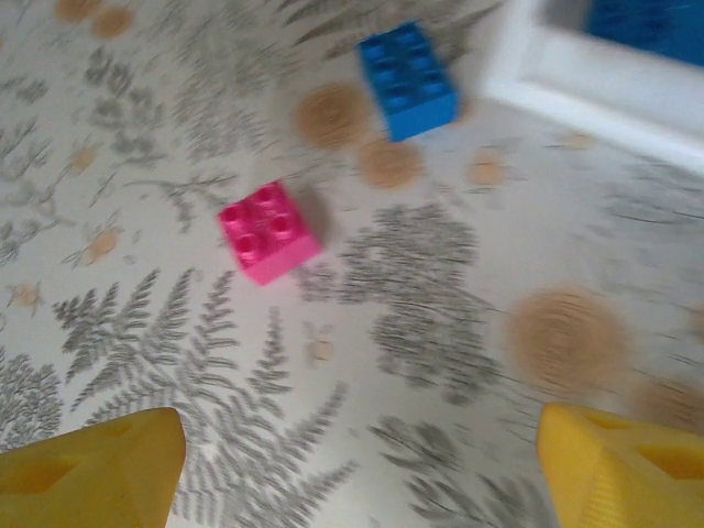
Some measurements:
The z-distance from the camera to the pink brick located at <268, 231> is 6.8 in.
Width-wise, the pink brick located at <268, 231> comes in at 1.2 in.
